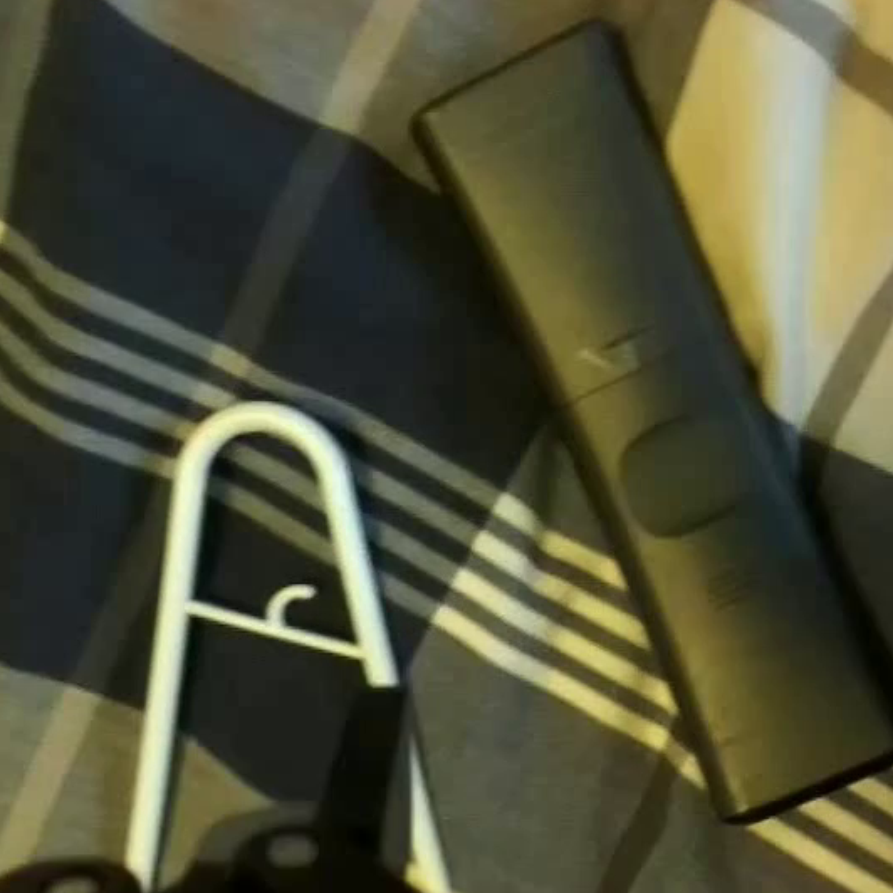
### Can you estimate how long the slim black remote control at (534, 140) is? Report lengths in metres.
0.189

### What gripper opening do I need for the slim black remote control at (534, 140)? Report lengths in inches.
1.8

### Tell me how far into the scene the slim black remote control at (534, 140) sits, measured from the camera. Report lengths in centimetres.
29.1

